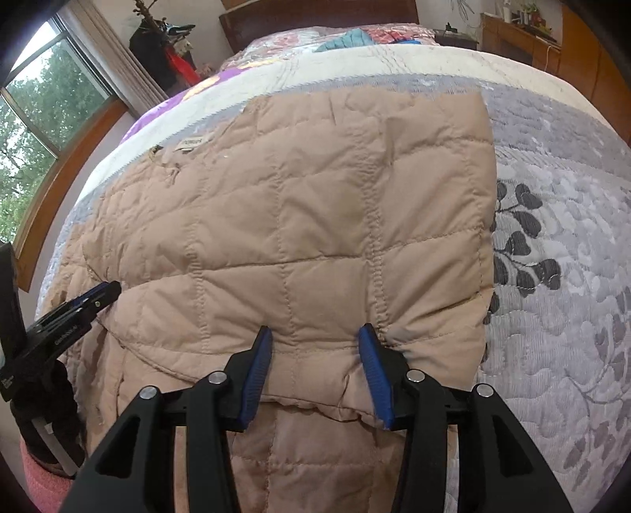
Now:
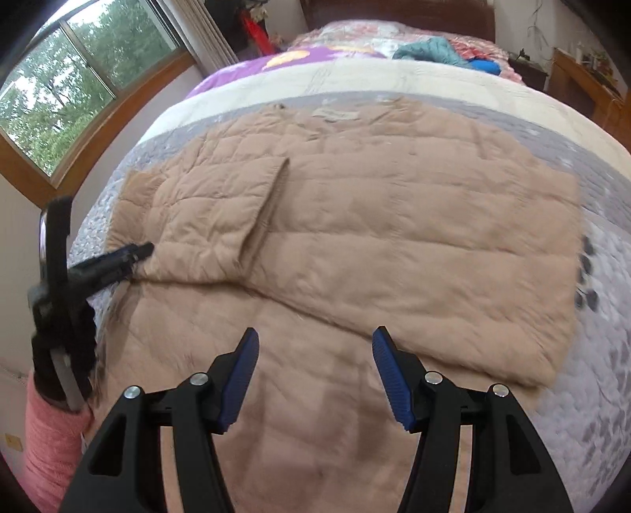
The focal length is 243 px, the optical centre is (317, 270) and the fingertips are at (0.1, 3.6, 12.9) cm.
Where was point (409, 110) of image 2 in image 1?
[256, 109]
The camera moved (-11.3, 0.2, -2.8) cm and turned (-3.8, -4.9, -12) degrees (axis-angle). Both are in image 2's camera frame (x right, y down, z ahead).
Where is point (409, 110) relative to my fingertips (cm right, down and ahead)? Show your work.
Same point in image 1: (256, 109)
Lens distortion: too large to triangulate
Depth by eye ≈ 22.2 cm
Right of the camera ≈ 10.7 cm
Down from the camera ≈ -18.5 cm
From the fingertips = (right, down, depth) - fingertips = (10.7, -18.5, 22.2) - (0.1, 3.6, 12.9) = (10.6, -22.1, 9.3) cm
Between the fingers? no
